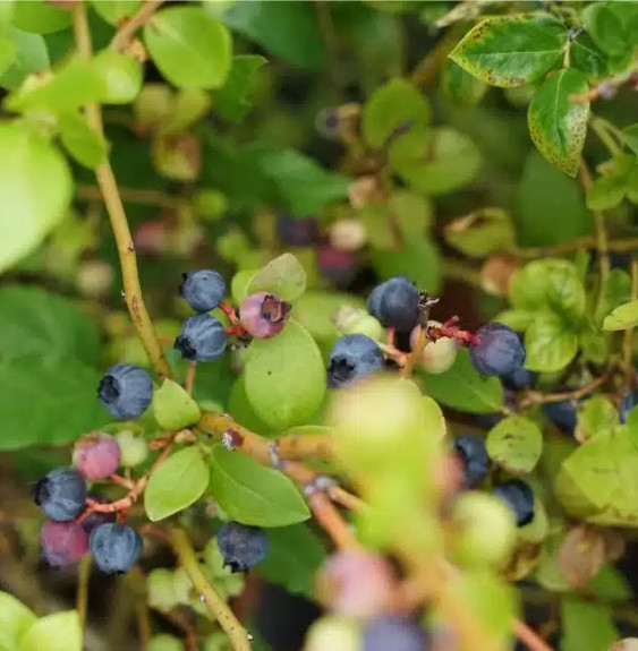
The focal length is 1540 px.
Does a 2.2 cm opening suffice to grasp the pink unripe berry near (357, 584) across its width? Return a boolean.
true
Determine the physical width of the unripe green berry near (483, 530). Answer in centimeters. Tell me briefly.
Around 1 cm, I'd say.
What distance is the green leaf near (511, 49) from the camera at, in centimeters? Tell me briefly.
About 34 cm.
Need depth of the ripe blue blueberry near (126, 391) from the camera. Answer in centimeters. Answer in a sentence.
That's 34 cm.
